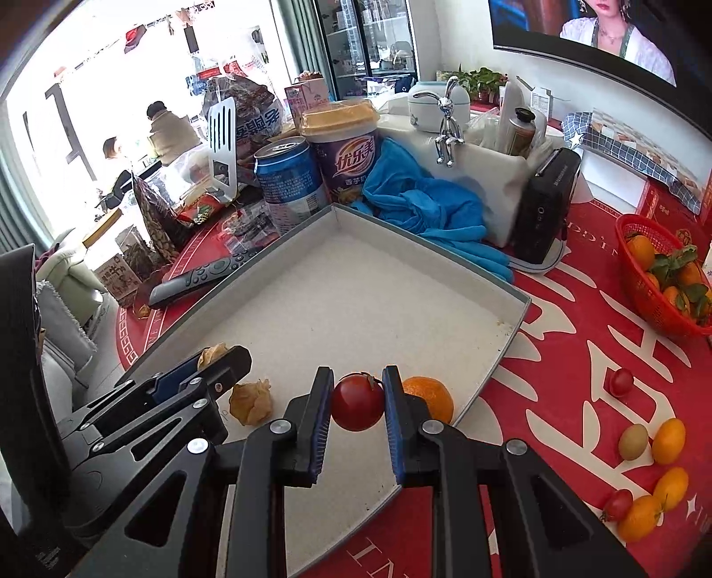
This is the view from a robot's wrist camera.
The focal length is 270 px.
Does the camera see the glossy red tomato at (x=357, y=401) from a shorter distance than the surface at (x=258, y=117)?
Yes.
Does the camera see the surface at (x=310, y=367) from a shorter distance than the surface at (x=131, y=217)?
Yes.
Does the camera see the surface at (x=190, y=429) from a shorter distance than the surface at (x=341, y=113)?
Yes.
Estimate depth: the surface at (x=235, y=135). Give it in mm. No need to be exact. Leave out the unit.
234
